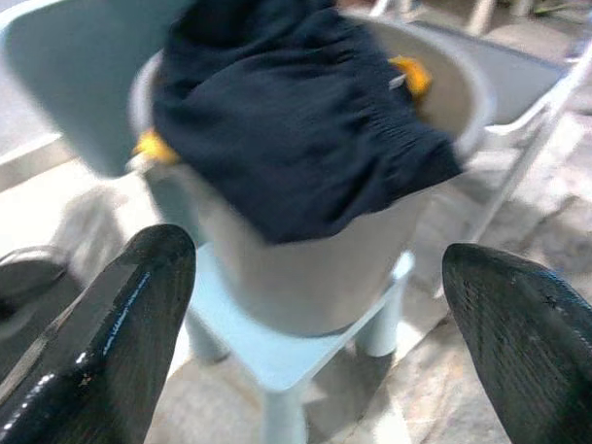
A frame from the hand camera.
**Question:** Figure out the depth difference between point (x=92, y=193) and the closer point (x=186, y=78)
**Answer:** 75.0 cm

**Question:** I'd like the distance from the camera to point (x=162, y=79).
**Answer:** 35.2 cm

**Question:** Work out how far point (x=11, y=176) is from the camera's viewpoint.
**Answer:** 108.8 cm

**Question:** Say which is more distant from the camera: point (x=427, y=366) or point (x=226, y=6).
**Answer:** point (x=427, y=366)

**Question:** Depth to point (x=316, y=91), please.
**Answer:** 27.4 cm

